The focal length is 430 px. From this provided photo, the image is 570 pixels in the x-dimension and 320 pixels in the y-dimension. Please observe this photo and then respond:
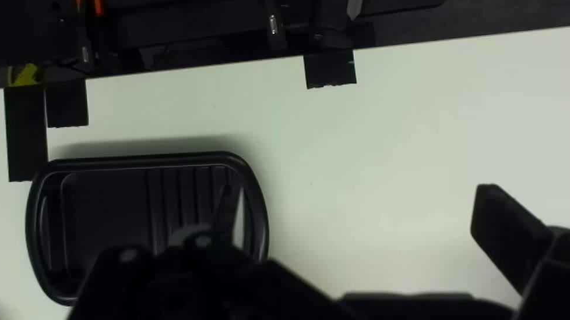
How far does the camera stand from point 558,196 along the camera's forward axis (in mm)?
429

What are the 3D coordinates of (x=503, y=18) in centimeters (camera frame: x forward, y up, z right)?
(127.5, 42.1, 64.9)

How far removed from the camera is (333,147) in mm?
448

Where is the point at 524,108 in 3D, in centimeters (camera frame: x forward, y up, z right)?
(42.7, 5.1, 23.6)

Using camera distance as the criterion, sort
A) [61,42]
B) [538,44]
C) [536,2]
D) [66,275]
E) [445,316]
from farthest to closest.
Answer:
[536,2]
[61,42]
[66,275]
[538,44]
[445,316]

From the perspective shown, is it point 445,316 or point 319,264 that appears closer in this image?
point 445,316

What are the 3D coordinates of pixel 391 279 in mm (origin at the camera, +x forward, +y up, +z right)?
(450, -124, 110)

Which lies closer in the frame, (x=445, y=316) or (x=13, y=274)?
(x=445, y=316)

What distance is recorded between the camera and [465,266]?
44.2 cm

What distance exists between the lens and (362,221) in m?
0.450

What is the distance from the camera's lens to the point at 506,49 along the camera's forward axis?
0.426 metres

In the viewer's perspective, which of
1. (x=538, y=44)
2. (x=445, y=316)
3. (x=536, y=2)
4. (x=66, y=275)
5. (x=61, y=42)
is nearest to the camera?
(x=445, y=316)

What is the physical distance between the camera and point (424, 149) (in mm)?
439

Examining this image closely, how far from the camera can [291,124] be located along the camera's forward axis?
0.452 m

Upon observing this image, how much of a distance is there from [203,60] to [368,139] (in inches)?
8.37

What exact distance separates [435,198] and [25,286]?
1.525ft

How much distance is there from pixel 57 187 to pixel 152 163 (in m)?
0.120

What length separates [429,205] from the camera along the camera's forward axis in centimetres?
44.2

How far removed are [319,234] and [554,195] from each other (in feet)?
0.766

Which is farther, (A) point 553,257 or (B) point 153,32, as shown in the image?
(B) point 153,32

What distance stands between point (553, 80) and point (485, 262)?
19.1 cm

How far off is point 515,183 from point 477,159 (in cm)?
4.3

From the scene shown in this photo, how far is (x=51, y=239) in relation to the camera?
467mm
